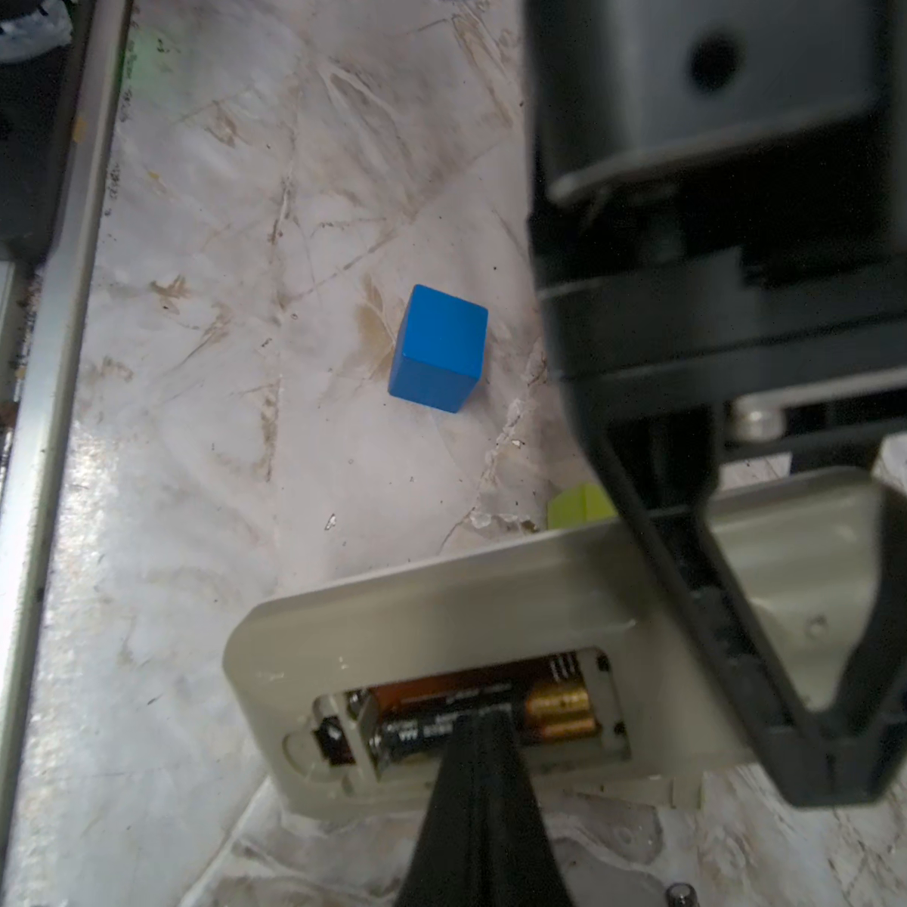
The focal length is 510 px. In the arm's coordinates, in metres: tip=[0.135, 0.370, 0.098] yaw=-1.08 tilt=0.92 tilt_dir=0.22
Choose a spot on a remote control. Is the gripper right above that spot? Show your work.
Remote control: at (434, 620)
Where the gripper would land: (391, 714)
Offset right in the image ~ -0.010 m, ignoring height (the point only appears right of the landing spot because of the viewpoint)
Offset up in the image ~ 0.019 m
Image right, in the arm's axes = (cos(yaw), sin(yaw)) = (cos(-1.08), sin(-1.08)) = (0.471, -0.882)
Image up, in the arm's axes = (-sin(yaw), cos(yaw)) = (0.882, 0.471)
Move = offset right * image right + offset up * image up = -0.010 * (0.471, -0.882) + 0.019 * (0.882, 0.471) = (0.012, 0.018) m
Goal = tip + move = (0.135, 0.370) + (0.012, 0.018) = (0.147, 0.388) m
Length of the move = sqrt(0.012**2 + 0.018**2) = 0.022 m
Lined up (within 0.02 m)? 0.022 >= 0.02, so no
